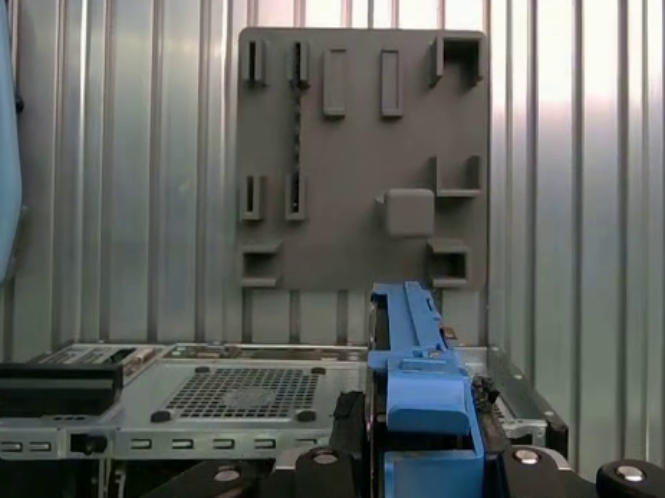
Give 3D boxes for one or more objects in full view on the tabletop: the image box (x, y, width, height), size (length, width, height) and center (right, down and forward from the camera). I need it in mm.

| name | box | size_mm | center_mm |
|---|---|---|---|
| gray plastic fixture board | [238, 29, 252, 262] | [210, 202, 144] | [23, -67, 400] |

